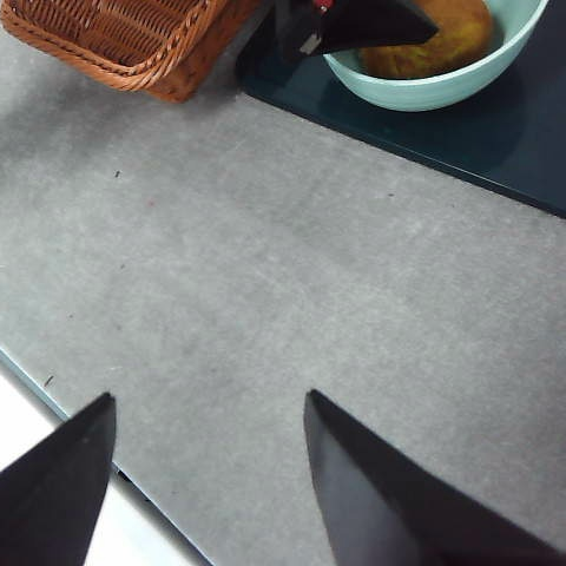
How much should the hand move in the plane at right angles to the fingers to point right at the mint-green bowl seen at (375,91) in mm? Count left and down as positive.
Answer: [-90, -64]
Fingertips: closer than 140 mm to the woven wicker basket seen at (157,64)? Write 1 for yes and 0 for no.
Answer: 0
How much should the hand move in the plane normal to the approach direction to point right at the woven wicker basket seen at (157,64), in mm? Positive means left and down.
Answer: [32, -78]
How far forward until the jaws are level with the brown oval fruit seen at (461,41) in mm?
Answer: 208
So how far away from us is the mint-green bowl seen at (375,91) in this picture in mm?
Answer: 289
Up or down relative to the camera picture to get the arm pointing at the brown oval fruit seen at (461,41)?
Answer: up
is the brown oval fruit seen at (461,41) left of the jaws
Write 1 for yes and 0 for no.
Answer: 0
